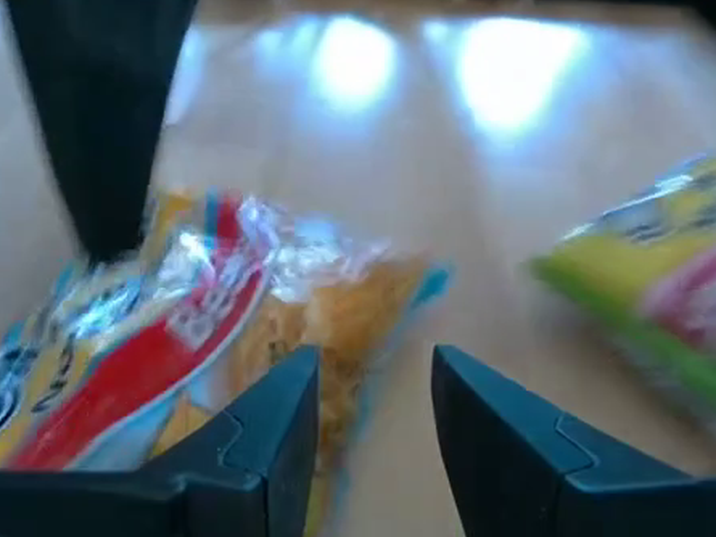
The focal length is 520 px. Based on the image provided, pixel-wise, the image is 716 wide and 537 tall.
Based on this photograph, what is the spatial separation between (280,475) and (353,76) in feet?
0.89

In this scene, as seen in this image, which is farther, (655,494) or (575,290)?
(575,290)

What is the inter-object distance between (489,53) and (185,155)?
20.3cm

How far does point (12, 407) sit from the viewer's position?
0.10m

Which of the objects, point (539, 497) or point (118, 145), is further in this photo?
point (118, 145)

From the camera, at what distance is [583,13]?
1.255ft

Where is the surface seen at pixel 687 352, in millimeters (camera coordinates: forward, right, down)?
(148, 90, 23)

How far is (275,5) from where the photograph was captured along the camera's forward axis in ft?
1.17

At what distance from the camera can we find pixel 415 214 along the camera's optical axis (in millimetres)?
221

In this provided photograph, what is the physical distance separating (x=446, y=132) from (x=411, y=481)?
177mm

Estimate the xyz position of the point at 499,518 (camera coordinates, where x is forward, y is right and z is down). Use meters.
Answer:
(0.075, 0.020, 0.036)

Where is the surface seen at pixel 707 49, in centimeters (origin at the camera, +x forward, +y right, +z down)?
(35.9, 23.1, -14.6)

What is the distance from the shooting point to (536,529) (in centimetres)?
6.4

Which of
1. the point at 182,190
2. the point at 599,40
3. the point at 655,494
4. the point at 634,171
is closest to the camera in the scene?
the point at 655,494

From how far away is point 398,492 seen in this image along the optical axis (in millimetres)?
143

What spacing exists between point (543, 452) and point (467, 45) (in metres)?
0.32

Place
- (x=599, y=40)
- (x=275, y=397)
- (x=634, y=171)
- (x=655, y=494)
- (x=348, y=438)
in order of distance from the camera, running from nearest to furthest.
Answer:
(x=655, y=494) < (x=275, y=397) < (x=348, y=438) < (x=634, y=171) < (x=599, y=40)

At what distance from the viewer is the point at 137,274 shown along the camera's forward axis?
0.410ft

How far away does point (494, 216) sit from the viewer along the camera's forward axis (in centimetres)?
22.5

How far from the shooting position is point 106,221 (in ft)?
0.30

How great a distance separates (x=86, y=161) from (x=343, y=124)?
18.9cm

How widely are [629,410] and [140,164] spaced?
0.16 m

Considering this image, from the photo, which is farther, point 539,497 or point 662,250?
point 662,250
